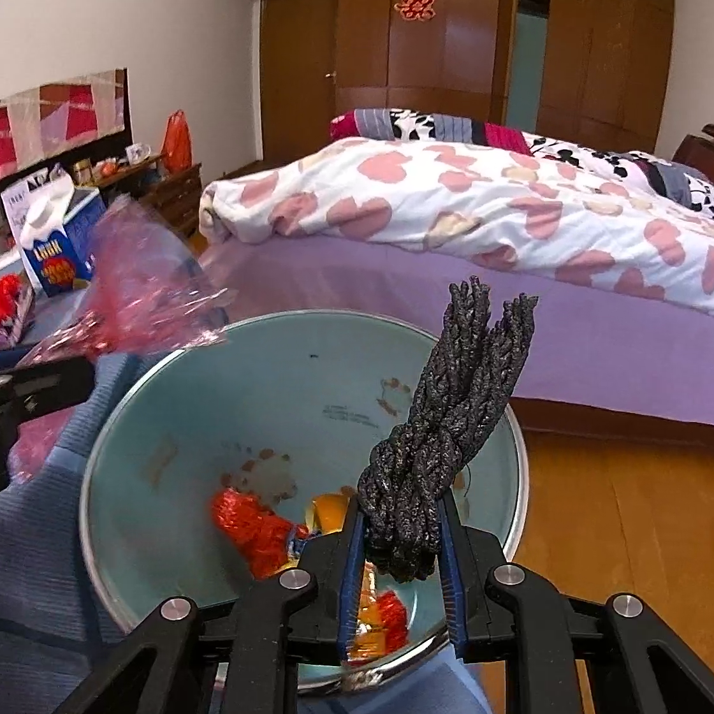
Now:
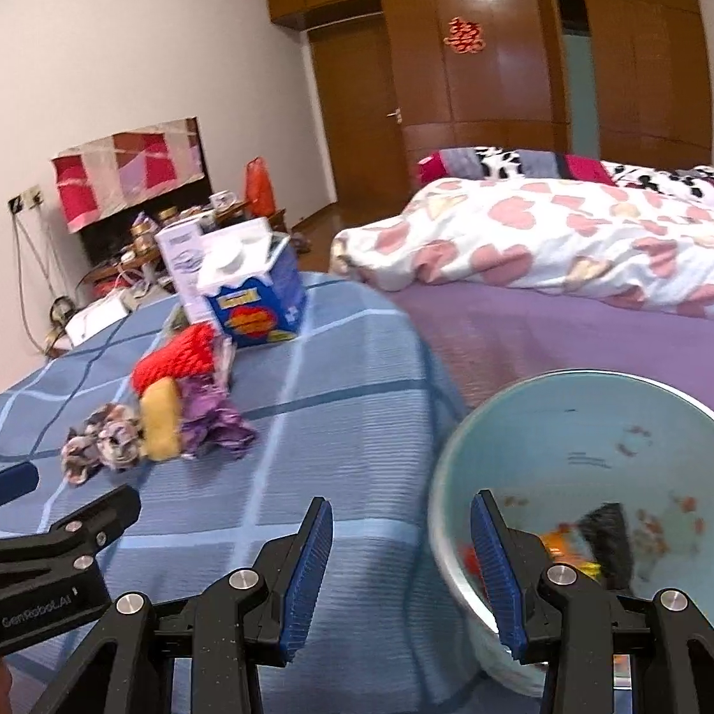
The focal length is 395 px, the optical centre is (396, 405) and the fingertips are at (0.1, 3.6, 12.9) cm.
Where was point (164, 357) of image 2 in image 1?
out of view
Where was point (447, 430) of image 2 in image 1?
[148, 367]
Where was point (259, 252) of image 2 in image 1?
[62, 206]
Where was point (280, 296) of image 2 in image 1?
[77, 247]
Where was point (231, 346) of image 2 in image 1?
[32, 295]
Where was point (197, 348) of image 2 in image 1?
[0, 297]
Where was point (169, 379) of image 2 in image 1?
out of view
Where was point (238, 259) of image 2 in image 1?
[45, 214]
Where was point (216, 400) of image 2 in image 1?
out of view
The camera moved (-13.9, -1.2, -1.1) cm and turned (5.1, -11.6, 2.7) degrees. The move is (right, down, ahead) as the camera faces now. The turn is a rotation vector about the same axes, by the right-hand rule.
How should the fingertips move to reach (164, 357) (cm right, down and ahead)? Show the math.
Match in image 1: out of view, so can't triangulate
Estimated depth: about 28.4 cm
Right of the camera: about -19.2 cm
Down from the camera: about -4.0 cm
From the fingertips = (right, down, depth) - fingertips = (-19.2, -4.0, 28.4) - (0.1, 3.6, 12.9) = (-19.3, -7.6, 15.5) cm
If I closed now, would that point be between the fingertips? no
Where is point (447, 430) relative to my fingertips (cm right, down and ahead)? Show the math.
Match in image 1: (148, 367)
Lens distortion: too large to triangulate
Estimated depth: about 25.0 cm
Right of the camera = (x - centre x) * depth / focal length = (447 - 396) * 25.0 / 395 = 3.2 cm
Down from the camera = (y - centre y) * depth / focal length = (430 - 405) * 25.0 / 395 = 1.6 cm
From the fingertips = (right, down, depth) - fingertips = (3.2, 1.6, 25.0) - (0.1, 3.6, 12.9) = (3.1, -2.0, 12.1) cm
If I closed now, would that point be between the fingertips? no
